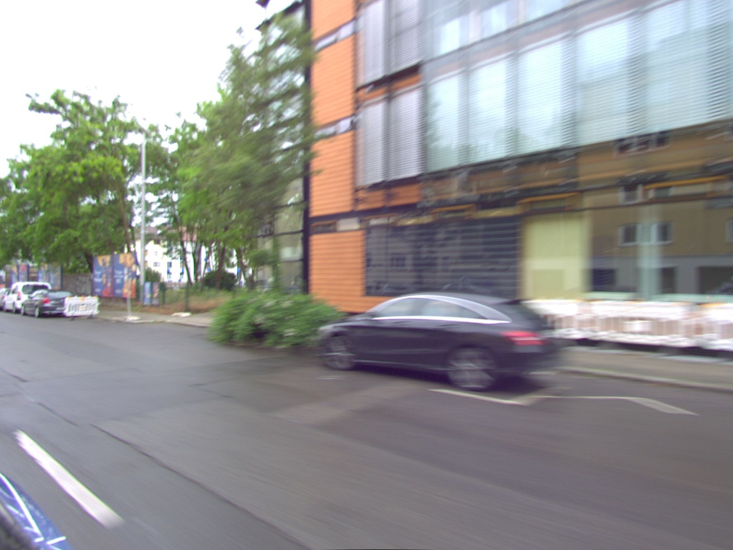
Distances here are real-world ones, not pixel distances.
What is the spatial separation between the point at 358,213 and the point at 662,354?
30.7ft

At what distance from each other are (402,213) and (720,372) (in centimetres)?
854

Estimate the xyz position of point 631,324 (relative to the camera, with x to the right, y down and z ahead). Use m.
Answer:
(5.53, 1.00, 9.33)

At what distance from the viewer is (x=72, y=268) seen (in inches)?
1638

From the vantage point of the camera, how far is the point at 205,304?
85.9 feet

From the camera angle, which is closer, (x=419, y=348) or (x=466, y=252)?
(x=419, y=348)

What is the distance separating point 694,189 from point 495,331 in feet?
18.6

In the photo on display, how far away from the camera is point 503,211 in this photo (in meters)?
11.5

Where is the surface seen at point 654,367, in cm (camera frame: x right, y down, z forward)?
(576, 180, 896)

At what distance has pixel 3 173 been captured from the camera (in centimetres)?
3399

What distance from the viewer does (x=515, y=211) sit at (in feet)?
37.4

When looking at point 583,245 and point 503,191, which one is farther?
point 503,191

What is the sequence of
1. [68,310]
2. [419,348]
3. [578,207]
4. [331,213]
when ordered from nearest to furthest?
[419,348]
[578,207]
[331,213]
[68,310]

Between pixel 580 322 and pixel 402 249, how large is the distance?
220 inches

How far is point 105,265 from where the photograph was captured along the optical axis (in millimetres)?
29626

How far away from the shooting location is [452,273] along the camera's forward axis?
1253 centimetres

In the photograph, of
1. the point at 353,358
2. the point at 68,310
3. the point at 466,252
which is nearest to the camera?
the point at 353,358

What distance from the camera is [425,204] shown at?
42.1ft

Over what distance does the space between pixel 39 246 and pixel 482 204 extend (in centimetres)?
3326

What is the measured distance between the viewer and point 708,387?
8.48m

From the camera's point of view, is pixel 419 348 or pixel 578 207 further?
pixel 578 207

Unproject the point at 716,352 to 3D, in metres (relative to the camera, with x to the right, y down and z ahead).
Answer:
(6.51, 1.40, 8.30)

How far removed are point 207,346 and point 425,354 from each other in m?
9.60
